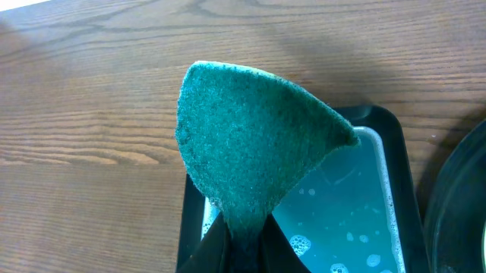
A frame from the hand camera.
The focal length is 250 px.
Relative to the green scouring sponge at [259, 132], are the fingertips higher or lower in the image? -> Lower.
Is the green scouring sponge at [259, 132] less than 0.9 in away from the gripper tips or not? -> No.
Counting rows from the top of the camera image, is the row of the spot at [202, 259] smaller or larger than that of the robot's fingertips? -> Larger.
